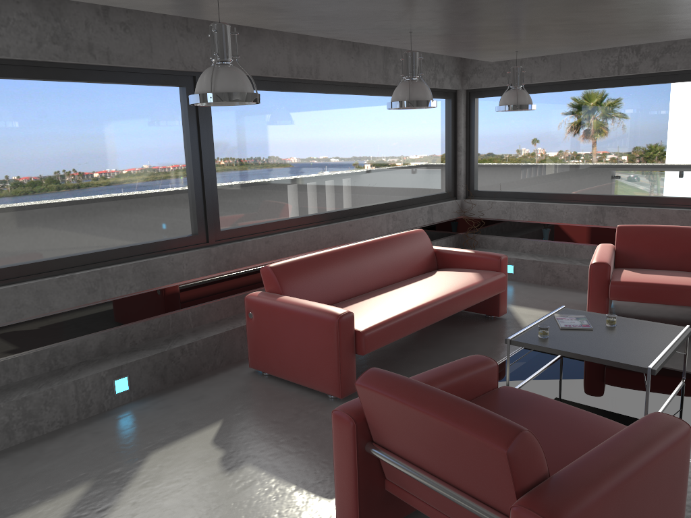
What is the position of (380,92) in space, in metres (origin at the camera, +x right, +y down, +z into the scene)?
(0.41, -1.94, 6.95)

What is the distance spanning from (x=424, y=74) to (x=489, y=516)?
618cm

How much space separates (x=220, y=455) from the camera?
12.0 ft

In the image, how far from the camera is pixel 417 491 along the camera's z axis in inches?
102

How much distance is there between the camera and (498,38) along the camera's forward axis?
16.4ft

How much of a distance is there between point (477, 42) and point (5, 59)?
365 cm

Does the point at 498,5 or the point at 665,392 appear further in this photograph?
the point at 665,392

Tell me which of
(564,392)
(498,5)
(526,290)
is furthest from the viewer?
(526,290)

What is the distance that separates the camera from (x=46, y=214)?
432cm

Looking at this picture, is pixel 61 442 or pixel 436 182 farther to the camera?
pixel 436 182

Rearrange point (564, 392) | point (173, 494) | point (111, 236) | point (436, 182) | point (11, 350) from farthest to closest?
point (436, 182)
point (111, 236)
point (564, 392)
point (11, 350)
point (173, 494)

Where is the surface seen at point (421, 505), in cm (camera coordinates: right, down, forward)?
(33, 108, 262)

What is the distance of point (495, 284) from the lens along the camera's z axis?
574 cm

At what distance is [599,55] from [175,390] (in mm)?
5868

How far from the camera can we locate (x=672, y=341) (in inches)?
161

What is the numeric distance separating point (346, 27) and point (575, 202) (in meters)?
4.40

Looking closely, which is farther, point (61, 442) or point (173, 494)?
point (61, 442)

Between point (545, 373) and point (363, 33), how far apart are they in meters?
2.98

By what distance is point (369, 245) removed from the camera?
572cm

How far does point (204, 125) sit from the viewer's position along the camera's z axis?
16.9 feet

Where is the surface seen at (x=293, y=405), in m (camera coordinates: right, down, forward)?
(-0.38, 1.05, 4.31)

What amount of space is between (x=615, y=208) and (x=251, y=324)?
4.68m

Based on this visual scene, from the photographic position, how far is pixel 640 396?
13.9 feet
